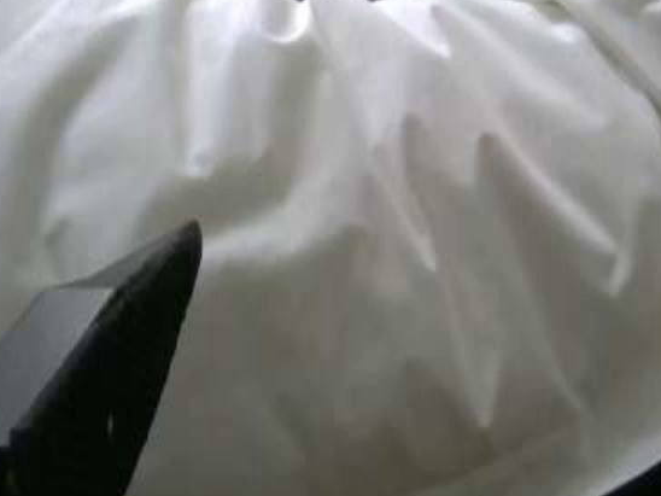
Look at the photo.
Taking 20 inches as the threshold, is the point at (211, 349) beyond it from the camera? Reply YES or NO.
NO

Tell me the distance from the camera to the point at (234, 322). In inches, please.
approximately 10.3 inches

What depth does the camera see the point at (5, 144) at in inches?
approximately 10.0 inches

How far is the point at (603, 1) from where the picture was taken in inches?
approximately 12.9 inches

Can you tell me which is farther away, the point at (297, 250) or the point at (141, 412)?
the point at (297, 250)

